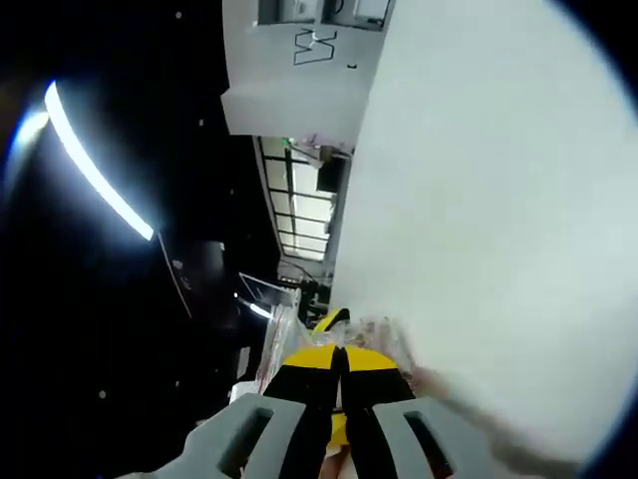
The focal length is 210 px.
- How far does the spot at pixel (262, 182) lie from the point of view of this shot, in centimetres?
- 424.7 cm
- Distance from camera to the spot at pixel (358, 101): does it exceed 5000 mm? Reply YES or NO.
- NO
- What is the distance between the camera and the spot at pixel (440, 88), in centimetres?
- 13.3 cm
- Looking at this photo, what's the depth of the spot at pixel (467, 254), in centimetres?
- 9.6 cm
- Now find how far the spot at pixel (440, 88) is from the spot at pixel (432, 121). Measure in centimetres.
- 3.7 cm
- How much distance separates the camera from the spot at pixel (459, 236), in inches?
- 4.2 in
